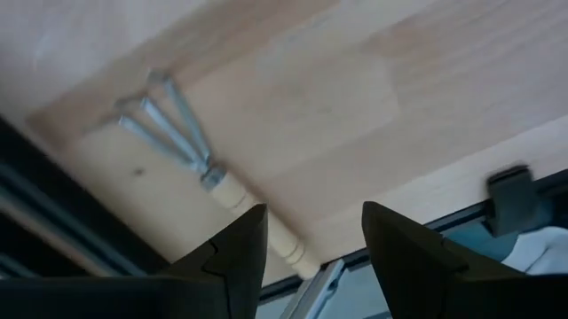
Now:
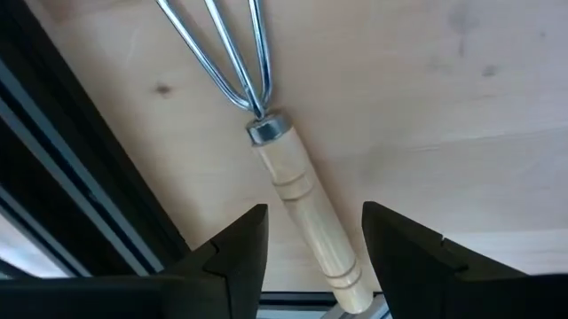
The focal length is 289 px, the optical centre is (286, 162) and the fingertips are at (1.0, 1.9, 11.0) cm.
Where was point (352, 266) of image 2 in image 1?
[296, 245]
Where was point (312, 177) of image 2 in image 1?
[251, 197]
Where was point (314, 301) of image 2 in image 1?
[289, 285]
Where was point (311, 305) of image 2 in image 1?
[288, 289]
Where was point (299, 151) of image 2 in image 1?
[237, 184]
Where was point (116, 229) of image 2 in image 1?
[126, 274]
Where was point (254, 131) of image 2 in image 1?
[206, 180]
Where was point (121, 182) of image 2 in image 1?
[124, 241]
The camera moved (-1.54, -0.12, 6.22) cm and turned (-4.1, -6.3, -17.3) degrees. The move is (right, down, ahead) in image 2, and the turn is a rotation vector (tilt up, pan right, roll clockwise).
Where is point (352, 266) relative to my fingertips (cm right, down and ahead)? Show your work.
Same point in image 1: (296, 245)
Lens distortion: small
Without the rotation = (296, 245) rotated by (4.1, 6.3, 17.3) degrees = (305, 228)
Parallax in x = 305 - 352 = -47 px
Pixels from centre = 305 - 286 = 19 px
Depth = (focal length · move right - pixels from centre · move ahead) / parallax = (289 · (-1.54) - 19 · 6.22) / (-47) = (-445.06 - 118.18) / (-47) = -563.24 / (-47) = 12.0 cm
Right of the camera = (x - centre x) · depth / focal length = (352 - 286) · 12.0 / 289 = 2.7 cm
Down from the camera = (y - centre y) · depth / focal length = (266 - 162) · 12.0 / 289 = 4.3 cm
Offset = (right, down, depth) - fingertips = (2.7, 4.3, 12.0) - (1.0, 1.9, 11.0) = (1.7, 2.4, 1.0) cm
If I closed now, would that point be between the fingertips? no
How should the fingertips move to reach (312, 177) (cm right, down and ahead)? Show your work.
Same point in image 1: (251, 197)
Lens distortion: small
Without the rotation = (251, 197) rotated by (4.1, 6.3, 17.3) degrees = (277, 169)
Parallax in x = 277 - 312 = -35 px
Pixels from centre = 277 - 286 = -9 px
Depth = (focal length · move right - pixels from centre · move ahead) / parallax = (289 · (-1.54) - (-9) · 6.22) / (-35) = (-445.06 - (-55.98)) / (-35) = -389.08 / (-35) = 11.1 cm
Right of the camera = (x - centre x) · depth / focal length = (312 - 286) · 11.1 / 289 = 1.0 cm
Down from the camera = (y - centre y) · depth / focal length = (177 - 162) · 11.1 / 289 = 0.6 cm
Offset = (right, down, depth) - fingertips = (1.0, 0.6, 11.1) - (1.0, 1.9, 11.0) = (0.0, -1.3, 0.1) cm
If I closed now, would that point be between the fingertips? maybe
